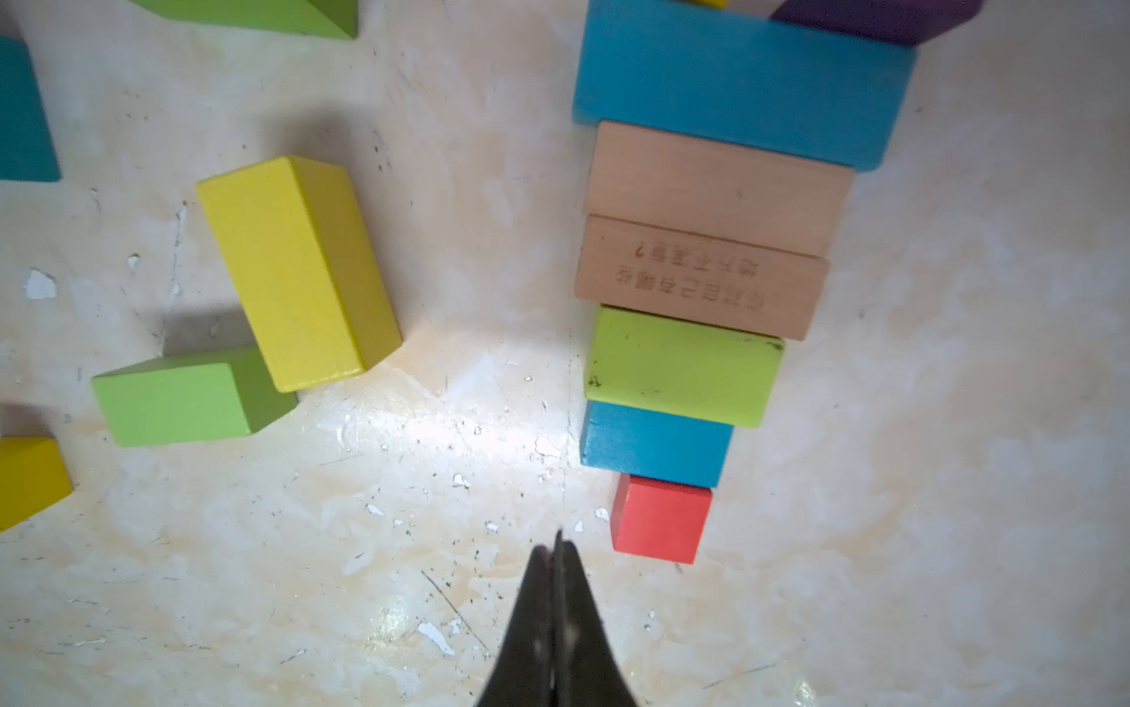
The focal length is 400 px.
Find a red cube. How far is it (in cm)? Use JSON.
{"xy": [661, 519], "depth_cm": 14.4}
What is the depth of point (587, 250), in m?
0.123
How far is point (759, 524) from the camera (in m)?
0.161
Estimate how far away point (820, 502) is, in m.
0.157
